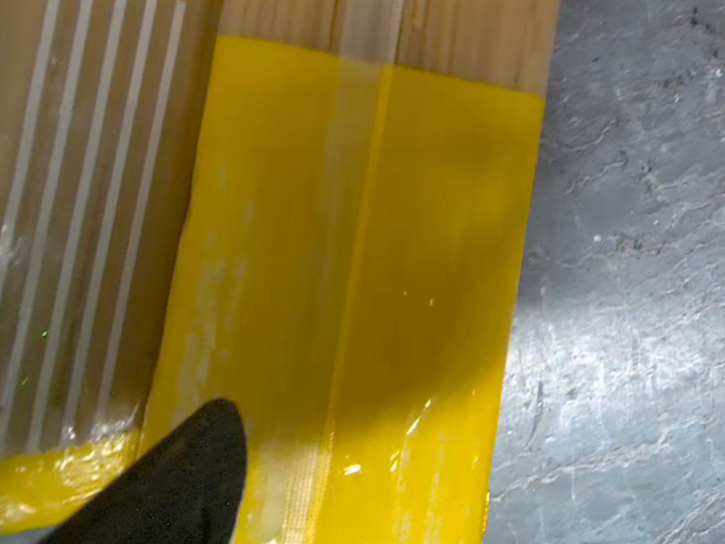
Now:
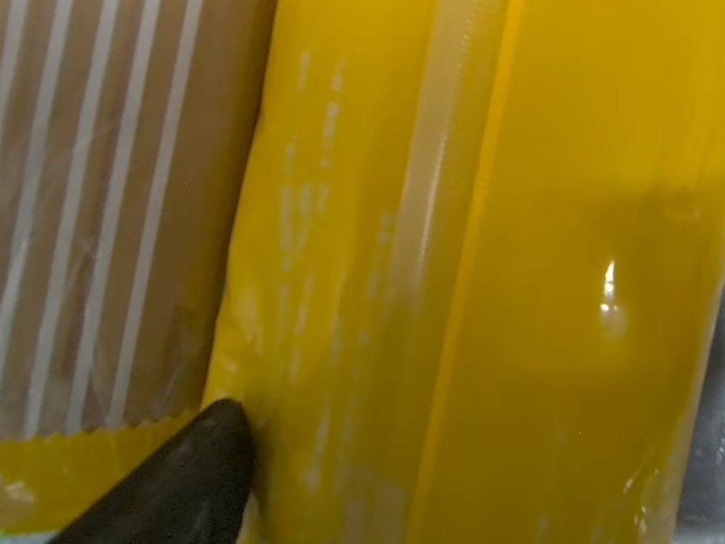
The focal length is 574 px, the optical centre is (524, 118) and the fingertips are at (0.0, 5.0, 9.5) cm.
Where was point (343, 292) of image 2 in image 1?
[262, 329]
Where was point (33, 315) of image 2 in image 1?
[35, 363]
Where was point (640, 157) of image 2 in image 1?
[458, 225]
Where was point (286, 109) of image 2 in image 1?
[208, 206]
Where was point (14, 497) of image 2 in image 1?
[18, 500]
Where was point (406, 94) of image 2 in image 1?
[306, 195]
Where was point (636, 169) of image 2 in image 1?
[455, 233]
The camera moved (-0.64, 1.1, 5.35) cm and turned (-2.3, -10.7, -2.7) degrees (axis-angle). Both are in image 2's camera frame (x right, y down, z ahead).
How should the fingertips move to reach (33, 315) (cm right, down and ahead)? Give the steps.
Match in image 1: (35, 363)
Lens distortion: small
With the camera's turn undone = (35, 363) rotated by (2.3, 10.7, 2.7) degrees = (193, 290)
Parallax in x = 193 - 33 = 160 px
Pixels from centre = 193 - 524 = -331 px
Depth = (focal length × move right - pixels from centre × move ahead) / parallax = (574 × (-0.64) - (-331) × 5.35) / 160 = (-367.36 - (-1770.85)) / 160 = 1403.49 / 160 = 8.8 cm
Right of the camera ≈ -7.5 cm
Down from the camera ≈ 2.8 cm
From the fingertips = (right, down, depth) - fingertips = (-7.5, 2.8, 8.8) - (0.0, 5.0, 9.5) = (-7.5, -2.2, -0.7) cm
Between the fingers? no
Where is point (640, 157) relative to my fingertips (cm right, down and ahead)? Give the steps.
Match in image 1: (458, 225)
Lens distortion: small
With the camera's turn undone = (458, 225) rotated by (2.3, 10.7, 2.7) degrees = (561, 200)
Parallax in x = 561 - 640 = -79 px
Pixels from centre = 561 - 524 = 37 px
Depth = (focal length × move right - pixels from centre × move ahead) / parallax = (574 × (-0.64) - 37 × 5.35) / (-79) = (-367.36 - 197.95) / (-79) = -565.31 / (-79) = 7.2 cm
Right of the camera = (x - centre x) × depth / focal length = (640 - 524) × 7.2 / 574 = 1.5 cm
Down from the camera = (y - centre y) × depth / focal length = (157 - 118) × 7.2 / 574 = 0.5 cm
From the fingertips = (right, down, depth) - fingertips = (1.5, 0.5, 7.2) - (0.0, 5.0, 9.5) = (1.5, -4.5, -2.3) cm
Between the fingers? no
